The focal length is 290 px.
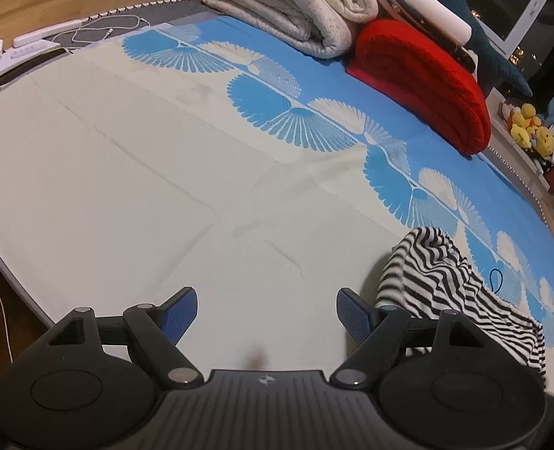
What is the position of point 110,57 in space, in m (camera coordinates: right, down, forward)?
(-0.330, -0.334, 0.420)

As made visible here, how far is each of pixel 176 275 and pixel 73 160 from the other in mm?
207

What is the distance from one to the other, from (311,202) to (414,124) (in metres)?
0.618

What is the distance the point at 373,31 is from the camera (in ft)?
2.287

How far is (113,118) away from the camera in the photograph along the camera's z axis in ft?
1.135

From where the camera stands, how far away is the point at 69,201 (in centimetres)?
26.1

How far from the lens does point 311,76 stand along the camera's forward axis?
2.211 ft

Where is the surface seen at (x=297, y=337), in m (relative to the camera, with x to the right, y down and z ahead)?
(0.022, 0.118, 0.282)

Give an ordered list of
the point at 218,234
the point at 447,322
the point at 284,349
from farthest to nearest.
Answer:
the point at 218,234 → the point at 284,349 → the point at 447,322

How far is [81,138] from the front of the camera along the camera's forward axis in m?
0.307

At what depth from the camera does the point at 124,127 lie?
34.4 centimetres

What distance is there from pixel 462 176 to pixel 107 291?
0.910m

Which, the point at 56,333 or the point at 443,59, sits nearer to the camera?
the point at 56,333

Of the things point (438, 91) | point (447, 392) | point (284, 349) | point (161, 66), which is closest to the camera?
point (447, 392)

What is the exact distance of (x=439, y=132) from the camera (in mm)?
848

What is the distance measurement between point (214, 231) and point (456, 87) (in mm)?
863

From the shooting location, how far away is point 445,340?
69 millimetres

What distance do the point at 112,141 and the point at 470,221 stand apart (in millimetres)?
765

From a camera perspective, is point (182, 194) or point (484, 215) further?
point (484, 215)

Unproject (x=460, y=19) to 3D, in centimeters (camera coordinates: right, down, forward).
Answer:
(63.4, -69.7, 61.6)

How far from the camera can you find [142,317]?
8.5 cm

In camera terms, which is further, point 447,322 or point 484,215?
point 484,215

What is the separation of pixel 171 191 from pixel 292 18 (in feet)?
2.506
